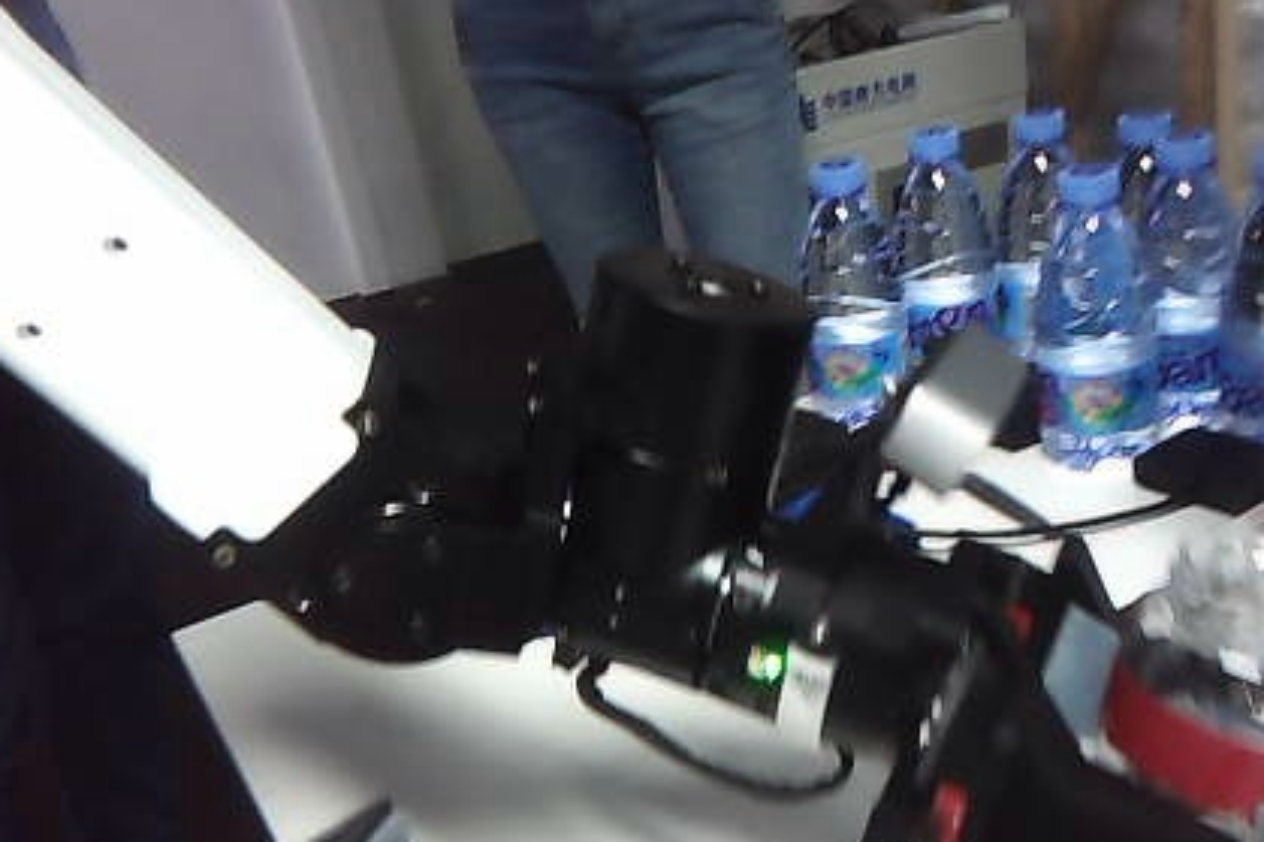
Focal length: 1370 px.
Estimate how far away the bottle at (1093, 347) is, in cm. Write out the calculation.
Physical size ≈ 16.2 cm
Endpoints: (1080, 167), (1102, 456)
Size in the image = sqrt((1102 - 1080)^2 + (456 - 167)^2) = 290 px
Distance from the camera = focal length * physical size / size in the image = 1370 * 16.2 / 290 = 76.5 cm
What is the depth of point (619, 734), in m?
0.611
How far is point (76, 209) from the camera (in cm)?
33.6
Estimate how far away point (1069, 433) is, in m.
0.786
